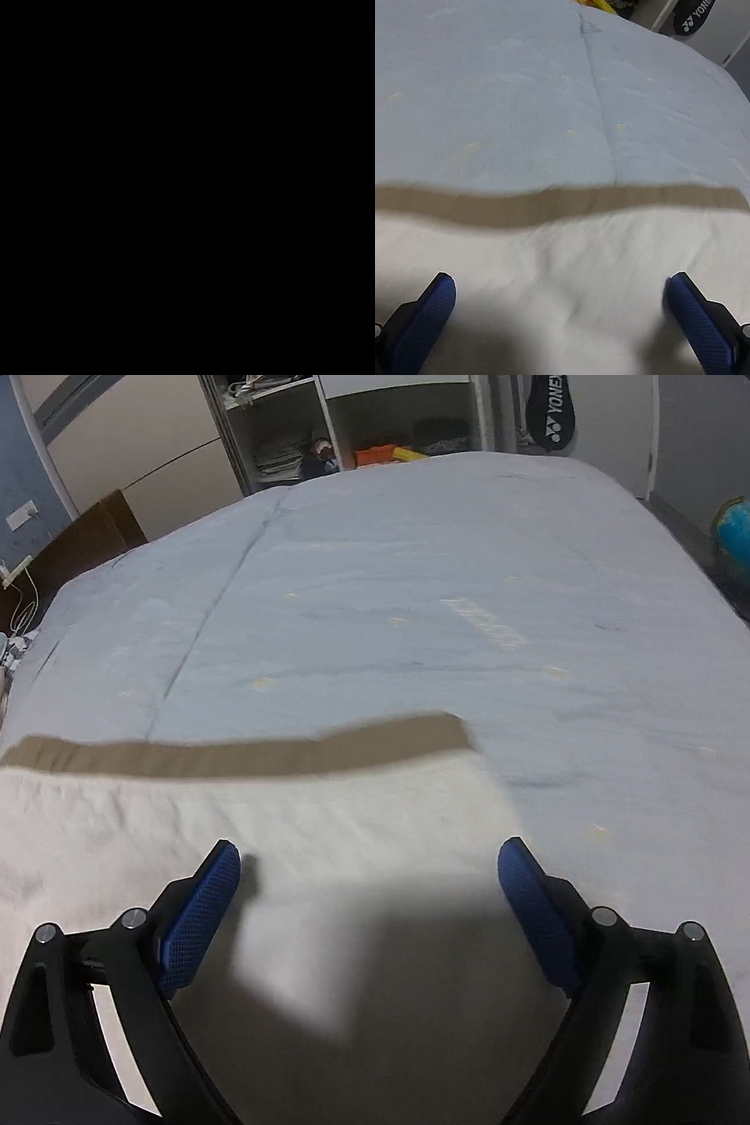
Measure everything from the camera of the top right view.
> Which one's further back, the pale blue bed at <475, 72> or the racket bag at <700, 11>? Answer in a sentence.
From the camera's viewpoint, the farther of the pale blue bed at <475, 72> and the racket bag at <700, 11> is the racket bag.
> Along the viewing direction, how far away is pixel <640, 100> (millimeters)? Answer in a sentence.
Pixel <640, 100> lies at roughly 402 mm from the camera.
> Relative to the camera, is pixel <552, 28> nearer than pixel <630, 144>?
no
